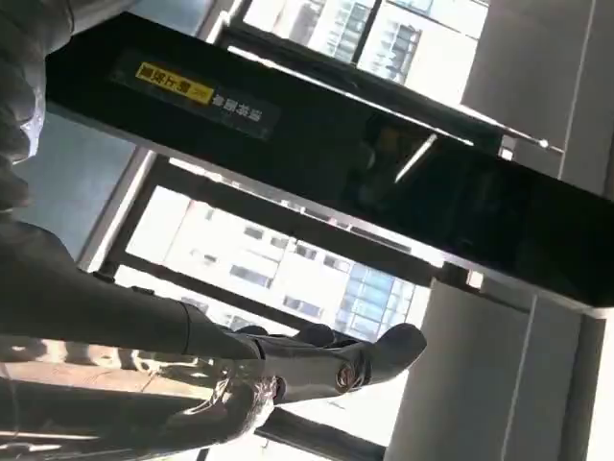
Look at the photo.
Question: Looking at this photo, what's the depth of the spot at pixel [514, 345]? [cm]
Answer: It's 258.4 centimetres away.

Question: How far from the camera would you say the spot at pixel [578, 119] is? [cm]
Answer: It's roughly 300.7 centimetres from the lens.

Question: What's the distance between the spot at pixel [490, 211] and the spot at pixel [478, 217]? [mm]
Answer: They're about 19 millimetres apart.

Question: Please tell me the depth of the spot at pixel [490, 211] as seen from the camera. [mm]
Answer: Estimated at 523 millimetres.

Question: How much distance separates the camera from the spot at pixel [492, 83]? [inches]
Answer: Approximately 124.3 inches.

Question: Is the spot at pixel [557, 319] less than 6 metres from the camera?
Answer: yes

